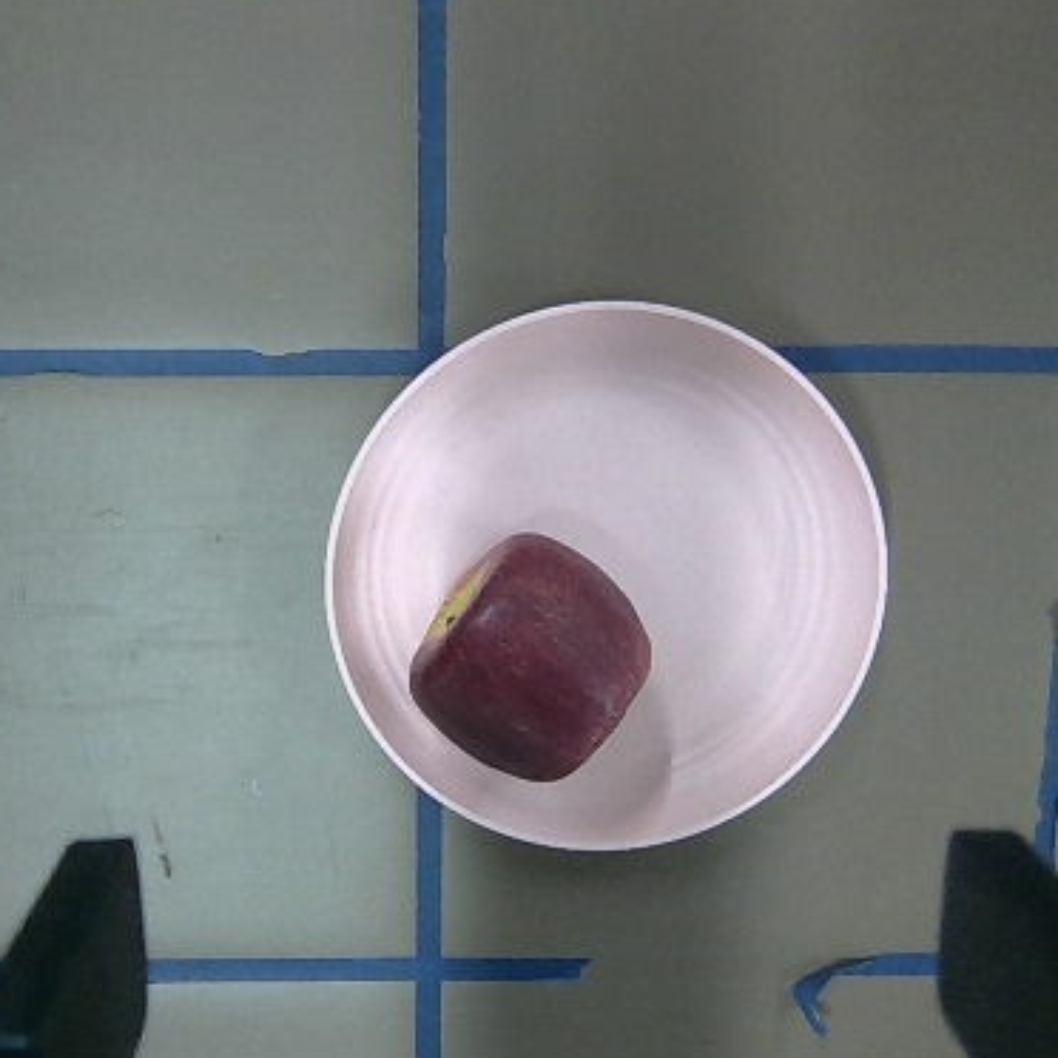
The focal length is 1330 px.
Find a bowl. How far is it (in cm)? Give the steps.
Pixel: (632, 430)
Edge pixels: (325, 575), (885, 575)
Size in the image = 885 - 325 = 560 px
Actual size ~ 19.6 cm
Distance from the camera = focal length * actual size / size in the image = 1330 * 19.6 / 560 = 46.6 cm
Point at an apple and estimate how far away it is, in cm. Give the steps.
Pixel: (530, 658)
Edge pixels: (472, 751), (596, 564)
Size in the image = sqrt((596 - 472)**2 + (751 - 564)**2) = 224 px
Actual size ~ 7.4 cm
Distance from the camera = focal length * actual size / size in the image = 1330 * 7.4 / 224 = 43.9 cm
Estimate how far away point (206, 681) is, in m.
0.499
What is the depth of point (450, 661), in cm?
42.2
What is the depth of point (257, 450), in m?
0.482
